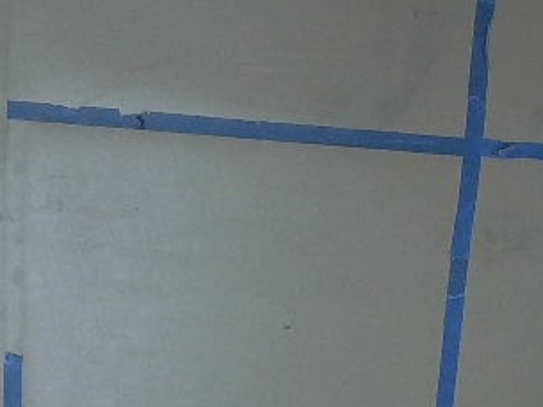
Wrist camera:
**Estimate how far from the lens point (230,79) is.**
approximately 453 millimetres

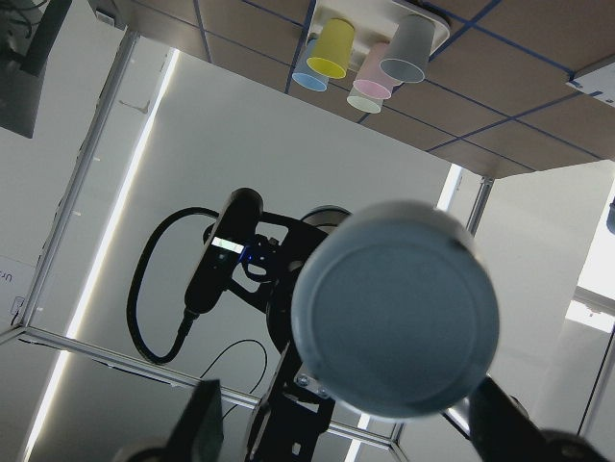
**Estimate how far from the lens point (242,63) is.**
approximately 1230 millimetres

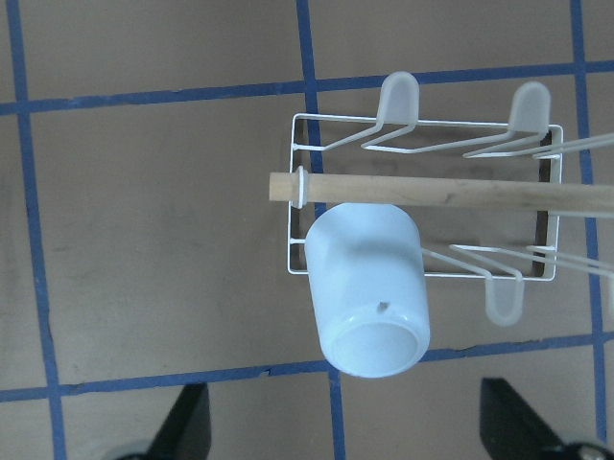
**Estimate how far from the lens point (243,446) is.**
approximately 382 millimetres

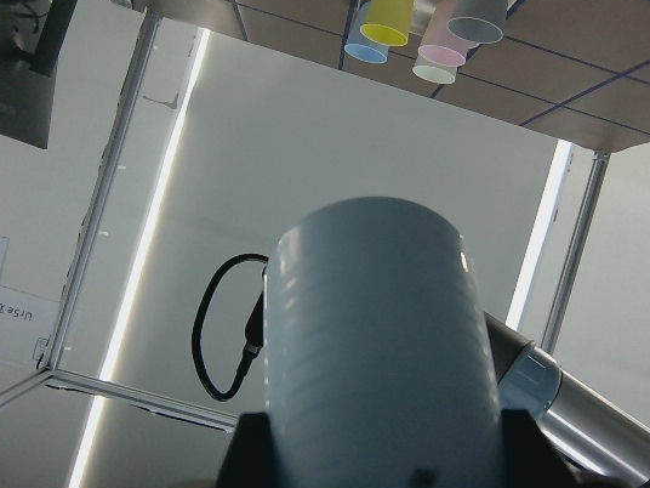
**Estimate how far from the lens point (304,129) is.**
approximately 2563 millimetres

